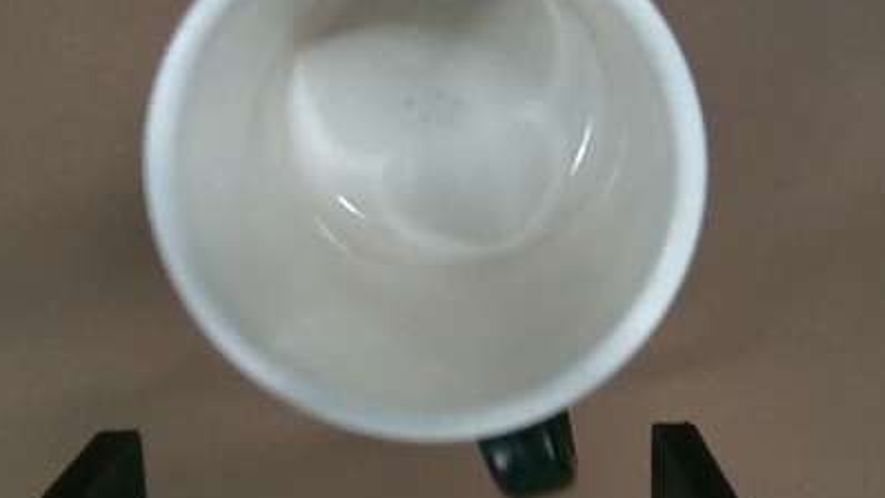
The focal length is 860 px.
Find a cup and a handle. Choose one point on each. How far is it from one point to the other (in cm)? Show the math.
Cup: pixel (425, 134), depth ~ 21.9 cm
Handle: pixel (530, 461), depth ~ 19.0 cm
Gap in the image plane ~ 7.6 cm
Depth gap = 21.9 - 19.0 = 2.9 cm
Distance = sqrt(gap in the image plane**2 + depth gap**2) = sqrt(7.6**2 + 2.9**2) = 8.1 cm
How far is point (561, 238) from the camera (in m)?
0.222
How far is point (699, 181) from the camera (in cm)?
22.1
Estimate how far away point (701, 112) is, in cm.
22.1
